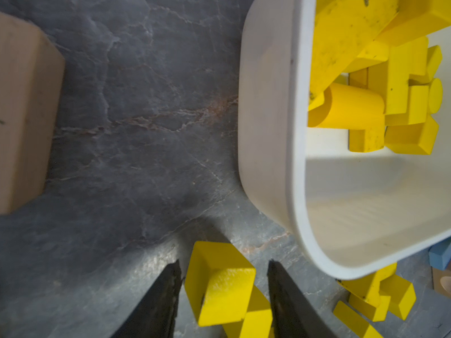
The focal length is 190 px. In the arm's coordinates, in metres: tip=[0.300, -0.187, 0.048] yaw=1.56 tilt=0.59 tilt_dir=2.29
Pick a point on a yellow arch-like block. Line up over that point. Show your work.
Yellow arch-like block: pixel (222, 289)
Going straight down, the gripper lands at: (214, 266)
Offset right in the image ≈ 0.004 m
Offset up in the image ≈ -0.012 m
Image right, in the arm's axes = (cos(yaw), sin(yaw)) = (cos(1.56), sin(1.56)) = (0.011, 1.000)
Image up, in the arm's axes = (-sin(yaw), cos(yaw)) = (-1.000, 0.011)
Move = offset right × image right + offset up × image up = 0.004 × (0.011, 1.000) + (-0.012) × (-1.000, 0.011) = (0.012, 0.004) m
Goal = tip + move = (0.300, -0.187) + (0.012, 0.004) = (0.312, -0.183) m
Length of the move = √(0.012² + 0.004²) = 0.013 m
Lined up before moving (within 0.02 m)? 0.013 < 0.02, so yes
